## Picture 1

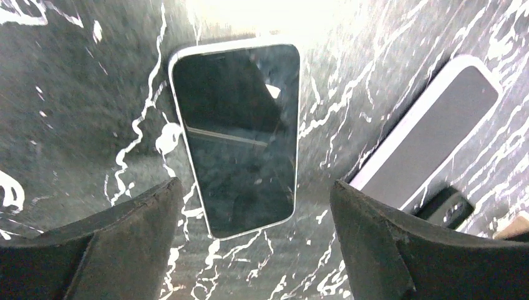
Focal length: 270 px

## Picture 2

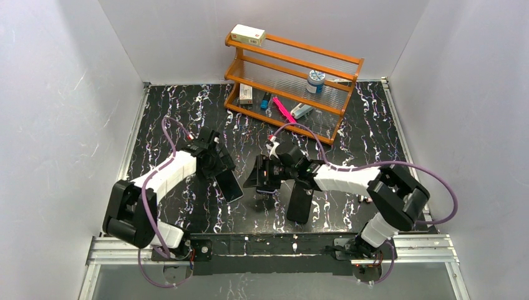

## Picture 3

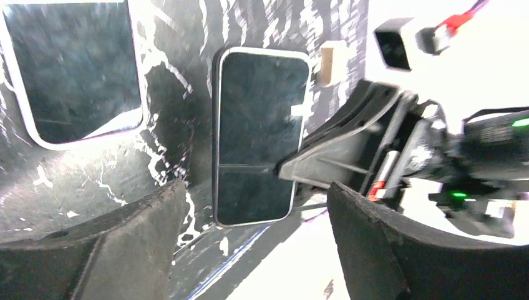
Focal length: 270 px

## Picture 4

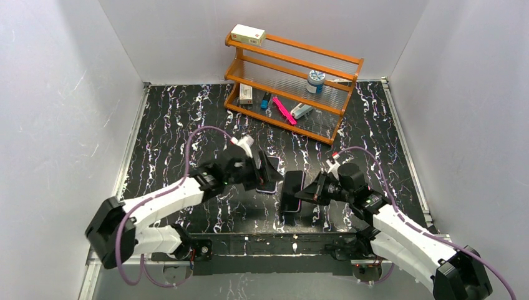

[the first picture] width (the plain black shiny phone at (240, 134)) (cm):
7.7
